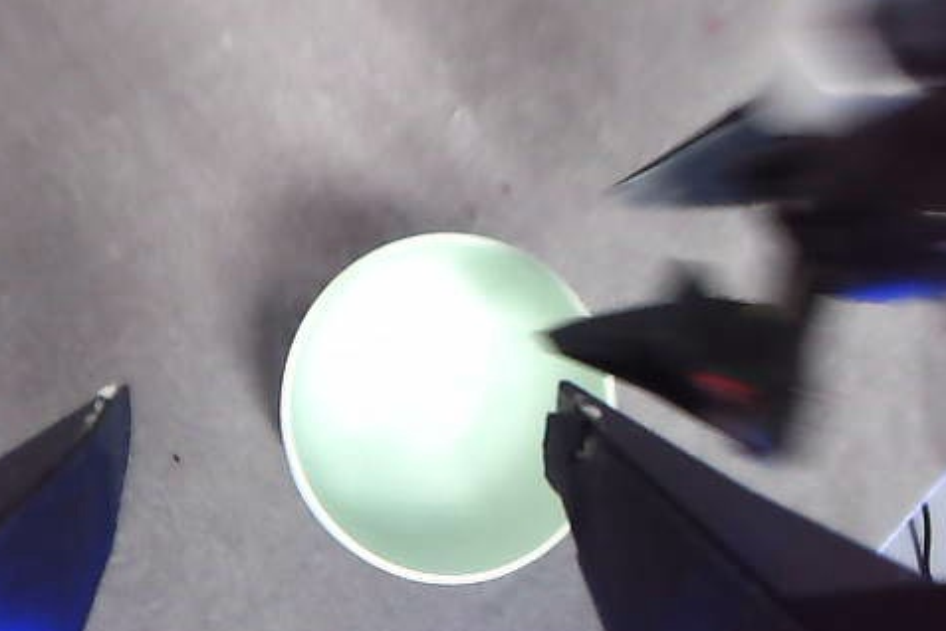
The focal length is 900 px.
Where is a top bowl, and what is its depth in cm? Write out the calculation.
Position in the image: (427, 413)
Edge pixels: (379, 569), (503, 242)
Span in the image = √((503 - 379)² + (569 - 242)²) = 350 px
Physical span ≈ 15.5 cm
Depth = focal length · physical span / span in the image = 900 · 15.5 / 350 = 39.9 cm
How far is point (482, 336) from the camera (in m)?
0.445
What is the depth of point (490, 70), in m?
0.500
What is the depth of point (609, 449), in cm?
9.6
